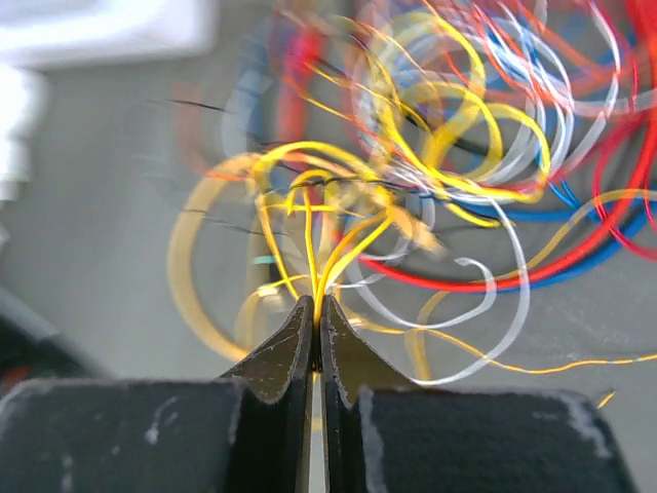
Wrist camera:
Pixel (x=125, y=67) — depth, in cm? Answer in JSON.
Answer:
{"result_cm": 36.9}
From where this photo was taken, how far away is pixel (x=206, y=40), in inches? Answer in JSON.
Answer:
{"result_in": 13.0}
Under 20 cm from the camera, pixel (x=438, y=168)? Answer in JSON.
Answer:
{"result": false}
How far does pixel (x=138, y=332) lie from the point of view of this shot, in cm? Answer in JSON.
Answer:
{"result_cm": 36.4}
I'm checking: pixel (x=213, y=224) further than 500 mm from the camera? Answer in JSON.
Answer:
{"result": false}
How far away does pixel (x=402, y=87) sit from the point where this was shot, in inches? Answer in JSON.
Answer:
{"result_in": 10.8}
